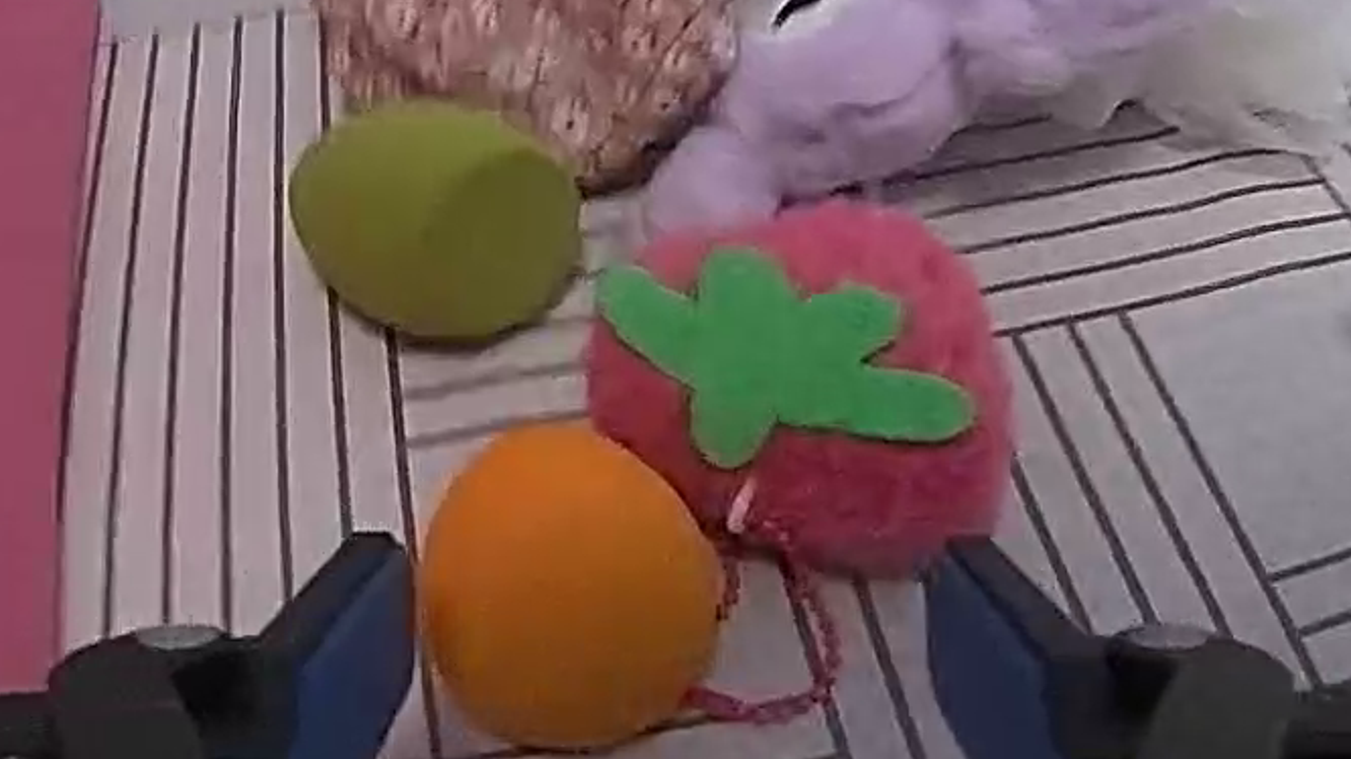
With left and right reversed by mistake, which of the purple plush at (976, 1) or the orange ball at (575, 613) would be picked as 'the one on the right'?
1: the orange ball
2: the purple plush
-> 1
If you cut the photo vertically between the purple plush at (976, 1) and the green sponge at (439, 218), would the green sponge at (439, 218) be on the left-hand piece?
1: no
2: yes
-> 2
With x increasing to the right across the image, is the x-coordinate of the orange ball at (575, 613) greater than that of the pink strawberry plush at (798, 386)?
1: no
2: yes
-> 1
